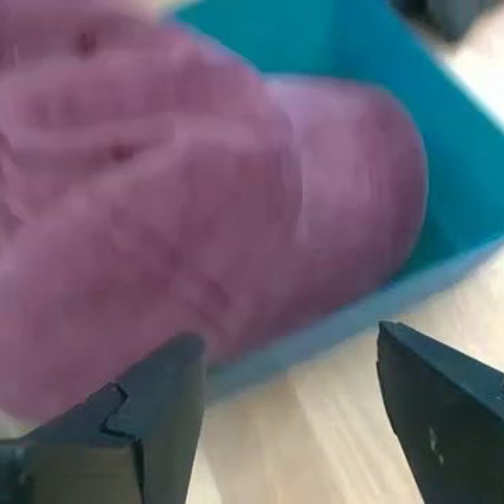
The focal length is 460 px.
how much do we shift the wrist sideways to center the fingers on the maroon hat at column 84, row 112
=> Maybe 5.9 centimeters left.
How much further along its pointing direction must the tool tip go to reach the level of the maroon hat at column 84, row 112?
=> Close to 4.7 centimeters.
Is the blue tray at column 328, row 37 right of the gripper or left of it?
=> Right, I think.
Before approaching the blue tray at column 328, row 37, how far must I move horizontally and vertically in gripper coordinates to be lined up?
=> The gripper should go 3.6 centimeters right and 8.6 centimeters up.
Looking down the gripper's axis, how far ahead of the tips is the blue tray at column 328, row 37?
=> Looks like 18.9 centimeters.
